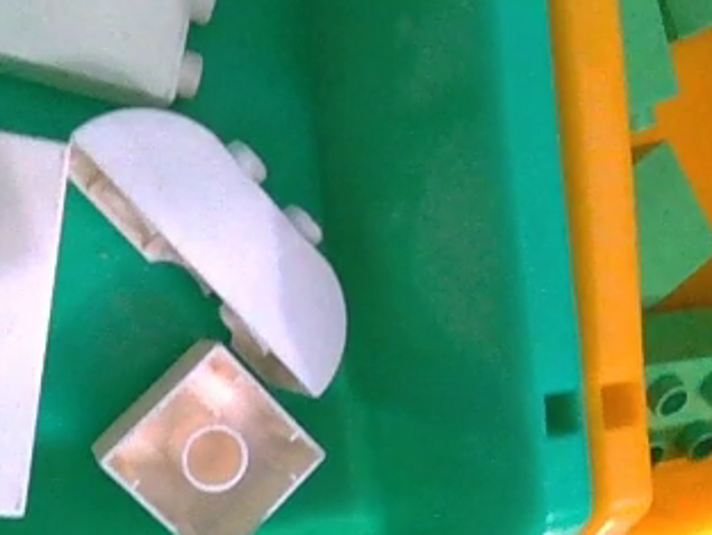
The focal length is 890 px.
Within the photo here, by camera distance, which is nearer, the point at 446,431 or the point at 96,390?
the point at 446,431

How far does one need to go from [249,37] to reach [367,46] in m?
0.035

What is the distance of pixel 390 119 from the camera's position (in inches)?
6.47

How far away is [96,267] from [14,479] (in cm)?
5.1

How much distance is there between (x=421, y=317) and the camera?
0.160 m

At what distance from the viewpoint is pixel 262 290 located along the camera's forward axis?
0.530 feet

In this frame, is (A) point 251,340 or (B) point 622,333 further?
(A) point 251,340

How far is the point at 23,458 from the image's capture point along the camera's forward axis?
0.484ft

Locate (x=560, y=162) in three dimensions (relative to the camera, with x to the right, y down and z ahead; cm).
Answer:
(3.1, -1.5, 13.6)

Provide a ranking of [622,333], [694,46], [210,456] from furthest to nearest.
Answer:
[694,46], [210,456], [622,333]

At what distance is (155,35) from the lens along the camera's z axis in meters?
0.174

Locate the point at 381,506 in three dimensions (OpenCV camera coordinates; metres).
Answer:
(0.005, 0.051, 0.184)

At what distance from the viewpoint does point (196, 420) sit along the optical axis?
0.551 feet

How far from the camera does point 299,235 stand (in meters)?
0.165

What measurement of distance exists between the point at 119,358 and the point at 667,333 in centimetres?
12.3

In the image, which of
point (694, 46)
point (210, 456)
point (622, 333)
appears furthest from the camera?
point (694, 46)

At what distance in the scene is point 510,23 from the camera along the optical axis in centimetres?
13.3

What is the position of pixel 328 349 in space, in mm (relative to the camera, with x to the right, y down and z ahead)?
(-5, 16, 166)

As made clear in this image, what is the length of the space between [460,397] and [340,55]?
7.4 centimetres

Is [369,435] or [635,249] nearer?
[635,249]

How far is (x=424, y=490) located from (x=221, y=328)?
57mm

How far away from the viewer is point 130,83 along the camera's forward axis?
0.172 meters

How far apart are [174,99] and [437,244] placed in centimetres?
6.2
